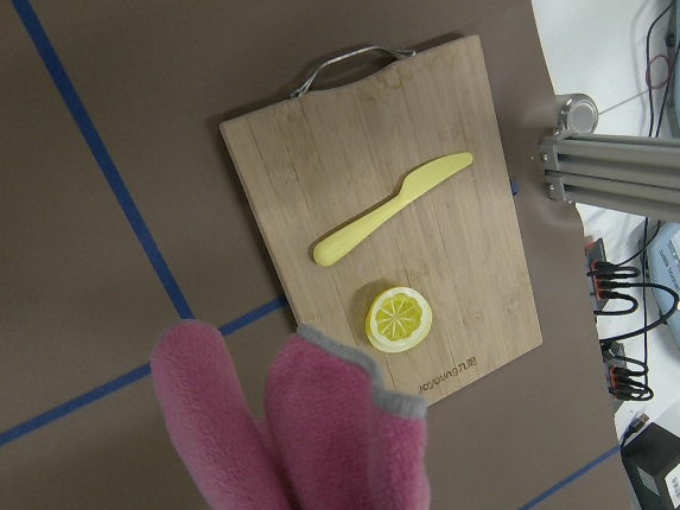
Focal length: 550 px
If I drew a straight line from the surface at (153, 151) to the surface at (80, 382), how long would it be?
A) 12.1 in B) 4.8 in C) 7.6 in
C
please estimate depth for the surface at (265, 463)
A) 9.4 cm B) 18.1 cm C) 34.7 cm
B
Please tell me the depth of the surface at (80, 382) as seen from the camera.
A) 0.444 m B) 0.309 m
A
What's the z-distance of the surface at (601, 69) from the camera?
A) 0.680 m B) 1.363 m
A
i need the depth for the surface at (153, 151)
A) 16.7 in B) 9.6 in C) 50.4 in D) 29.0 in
A
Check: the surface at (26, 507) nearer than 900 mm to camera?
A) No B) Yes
B
